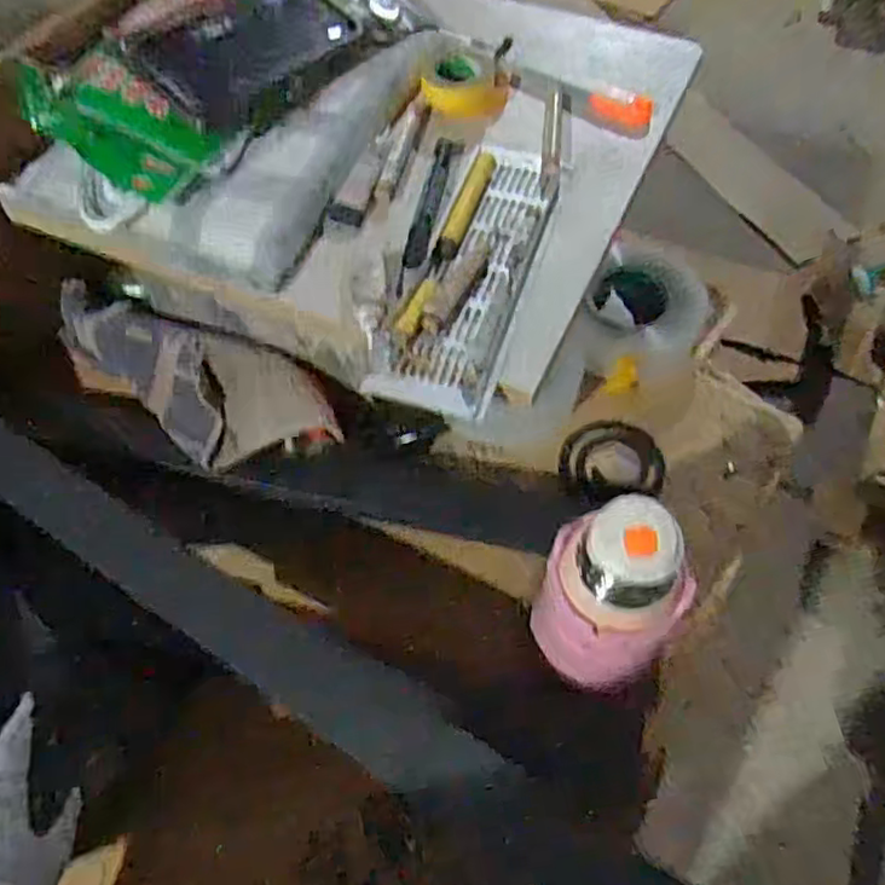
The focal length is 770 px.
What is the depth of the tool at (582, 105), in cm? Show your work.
Opposite edges: (512, 84), (652, 118)
Actual size parallel to the image plane ≈ 11.9 cm
Size in the image = sqrt((652 - 512)^2 + (118 - 84)^2) = 144 px
Depth = focal length * actual size / size in the image = 770 * 11.9 / 144 = 63.6 cm
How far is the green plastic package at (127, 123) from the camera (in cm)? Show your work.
Opposite edges: (24, 57), (196, 181)
Actual size parallel to the image plane ≈ 15.1 cm
Size in the image = sqrt((196 - 24)^2 + (181 - 57)^2) = 212 px
Depth = focal length * actual size / size in the image = 770 * 15.1 / 212 = 54.8 cm
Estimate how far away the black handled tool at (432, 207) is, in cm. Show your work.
Opposite edges: (452, 141), (400, 297)
Actual size parallel to the image plane ≈ 12.0 cm
Size in the image = sqrt((452 - 400)^2 + (297 - 141)^2) = 164 px
Depth = focal length * actual size / size in the image = 770 * 12.0 / 164 = 56.3 cm
